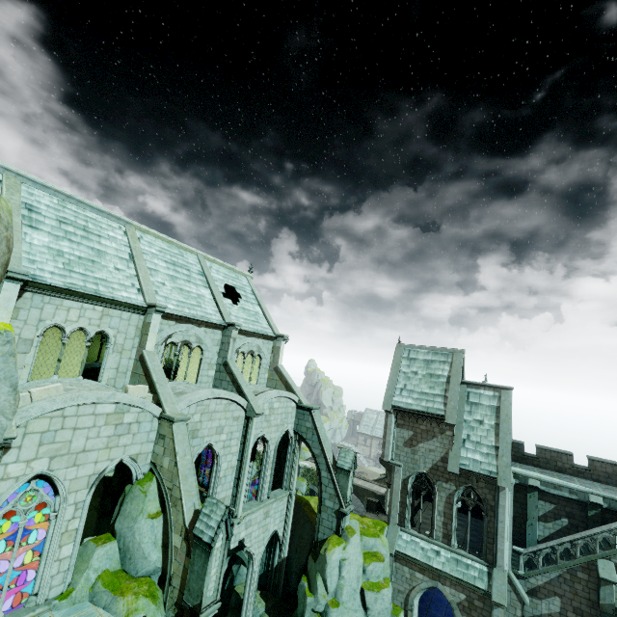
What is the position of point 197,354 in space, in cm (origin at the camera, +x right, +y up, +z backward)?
(-1130, -465, -3130)

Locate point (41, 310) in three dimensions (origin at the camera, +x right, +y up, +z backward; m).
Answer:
(-11.46, -0.10, -13.26)

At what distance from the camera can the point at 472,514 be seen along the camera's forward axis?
29.6m

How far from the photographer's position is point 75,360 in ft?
74.1

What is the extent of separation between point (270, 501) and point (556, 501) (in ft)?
65.3

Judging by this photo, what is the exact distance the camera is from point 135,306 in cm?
1634

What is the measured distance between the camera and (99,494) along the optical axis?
80.1 feet

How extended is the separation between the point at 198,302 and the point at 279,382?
933cm

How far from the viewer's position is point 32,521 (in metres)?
20.8

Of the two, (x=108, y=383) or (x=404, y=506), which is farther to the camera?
(x=404, y=506)

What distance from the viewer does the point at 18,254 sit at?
13.0m

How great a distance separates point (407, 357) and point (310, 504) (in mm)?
14246

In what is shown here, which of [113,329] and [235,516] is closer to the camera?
[113,329]

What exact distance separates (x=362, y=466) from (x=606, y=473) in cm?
6300

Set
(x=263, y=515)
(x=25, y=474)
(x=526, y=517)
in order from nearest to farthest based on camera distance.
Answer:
(x=25, y=474) → (x=263, y=515) → (x=526, y=517)

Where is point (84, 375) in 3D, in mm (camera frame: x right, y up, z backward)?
(-18720, -5596, -25766)

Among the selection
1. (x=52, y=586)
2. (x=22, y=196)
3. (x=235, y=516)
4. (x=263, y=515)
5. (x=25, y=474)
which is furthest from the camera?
(x=263, y=515)

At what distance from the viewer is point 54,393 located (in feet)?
38.3

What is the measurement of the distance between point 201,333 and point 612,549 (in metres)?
27.9

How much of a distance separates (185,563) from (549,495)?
24.1 meters

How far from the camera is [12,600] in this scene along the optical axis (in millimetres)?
19500

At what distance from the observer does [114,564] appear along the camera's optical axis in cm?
1233

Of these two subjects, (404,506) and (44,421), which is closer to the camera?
(44,421)
